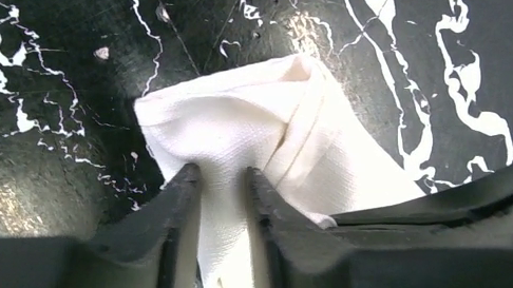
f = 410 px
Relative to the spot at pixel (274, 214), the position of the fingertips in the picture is higher.
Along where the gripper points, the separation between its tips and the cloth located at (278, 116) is 1.6 centimetres.
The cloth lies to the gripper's right.
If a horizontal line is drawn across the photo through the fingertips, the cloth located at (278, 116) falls above it.
